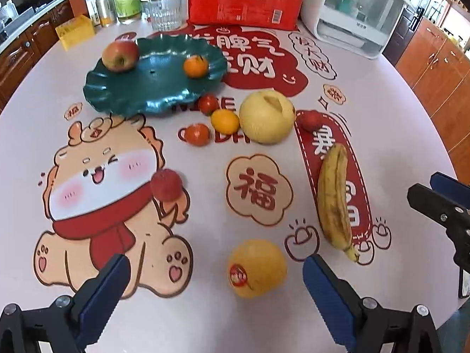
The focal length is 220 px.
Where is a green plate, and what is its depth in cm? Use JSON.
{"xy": [145, 90], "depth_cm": 29.6}
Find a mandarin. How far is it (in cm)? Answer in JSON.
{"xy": [195, 66], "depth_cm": 28.8}
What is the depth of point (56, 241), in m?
0.21
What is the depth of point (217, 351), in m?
0.18
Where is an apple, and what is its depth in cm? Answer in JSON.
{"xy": [120, 56], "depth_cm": 27.9}
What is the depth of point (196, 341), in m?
0.18
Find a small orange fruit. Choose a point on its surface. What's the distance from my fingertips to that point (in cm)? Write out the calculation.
Where the fingertips would meet: at (213, 252), depth ≈ 13.1 cm
Small orange fruit: at (225, 122), depth ≈ 25.3 cm
Forward = object depth − fingertip depth = 25.3 − 13.1 = 12.2 cm
Right of the fingertips ≈ 1.4 cm
Down from the fingertips ≈ -12.5 cm
Straight-line distance = √(forward² + right² + down²) = √(12.2² + 1.4² + (-12.5)²) = 17.5 cm
